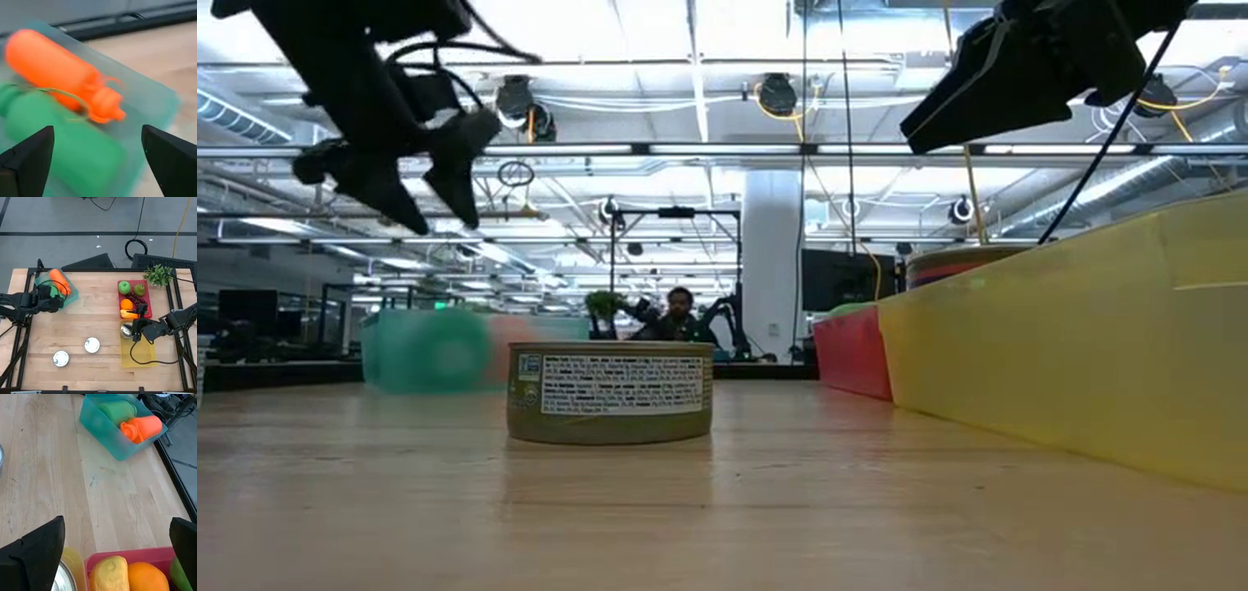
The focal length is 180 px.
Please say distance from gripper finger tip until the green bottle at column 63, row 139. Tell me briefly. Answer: approx 8.1 cm
